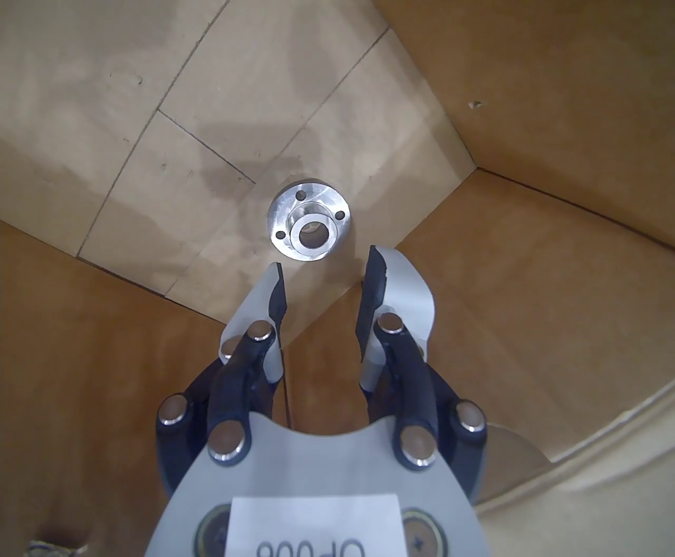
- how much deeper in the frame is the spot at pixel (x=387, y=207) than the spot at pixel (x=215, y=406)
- 11.3 cm.
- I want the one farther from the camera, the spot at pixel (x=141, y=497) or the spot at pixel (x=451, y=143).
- The spot at pixel (x=451, y=143).
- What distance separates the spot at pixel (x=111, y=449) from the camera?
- 10.8 cm.
